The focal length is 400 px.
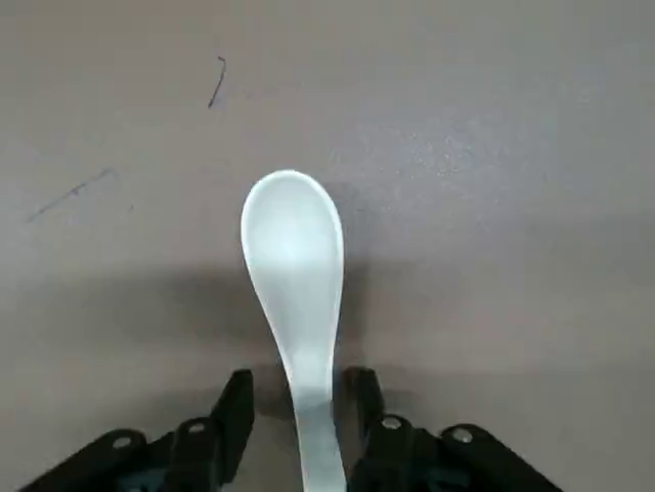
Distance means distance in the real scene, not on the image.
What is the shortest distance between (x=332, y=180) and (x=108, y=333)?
110 millimetres

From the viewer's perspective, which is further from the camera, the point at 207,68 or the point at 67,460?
the point at 207,68

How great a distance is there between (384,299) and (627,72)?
127 mm

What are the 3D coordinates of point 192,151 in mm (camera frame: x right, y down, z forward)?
(-54, -38, 157)

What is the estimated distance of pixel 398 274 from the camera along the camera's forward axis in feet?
0.509

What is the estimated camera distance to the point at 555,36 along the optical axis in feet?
0.493

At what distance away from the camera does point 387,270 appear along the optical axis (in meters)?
0.155

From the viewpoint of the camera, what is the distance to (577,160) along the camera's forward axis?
0.496 feet

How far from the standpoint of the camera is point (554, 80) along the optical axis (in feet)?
0.495

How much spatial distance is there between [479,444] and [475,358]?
6.3 centimetres

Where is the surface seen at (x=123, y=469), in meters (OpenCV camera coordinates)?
(-0.051, 0.055, 0.097)

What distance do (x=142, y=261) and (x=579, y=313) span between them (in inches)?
6.84

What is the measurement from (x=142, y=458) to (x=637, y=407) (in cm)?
17.6

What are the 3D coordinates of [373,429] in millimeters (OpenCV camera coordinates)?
(12, 48, 105)

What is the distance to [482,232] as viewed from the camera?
153 millimetres

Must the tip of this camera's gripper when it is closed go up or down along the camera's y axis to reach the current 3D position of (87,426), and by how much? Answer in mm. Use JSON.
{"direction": "down", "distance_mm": 19}

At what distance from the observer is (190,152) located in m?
0.157

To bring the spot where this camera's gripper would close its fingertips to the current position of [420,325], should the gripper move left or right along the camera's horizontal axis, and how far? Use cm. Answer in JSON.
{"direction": "right", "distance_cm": 4.4}

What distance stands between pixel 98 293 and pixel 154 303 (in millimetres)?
23

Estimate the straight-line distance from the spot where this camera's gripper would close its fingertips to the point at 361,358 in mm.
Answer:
24

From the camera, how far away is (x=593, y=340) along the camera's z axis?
0.153 m

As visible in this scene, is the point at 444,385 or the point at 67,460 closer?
the point at 67,460

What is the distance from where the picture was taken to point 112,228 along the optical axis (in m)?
0.160

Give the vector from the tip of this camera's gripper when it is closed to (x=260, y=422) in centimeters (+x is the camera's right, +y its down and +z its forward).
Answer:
(-1.9, 1.6, 0.4)

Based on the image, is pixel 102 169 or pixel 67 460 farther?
pixel 102 169
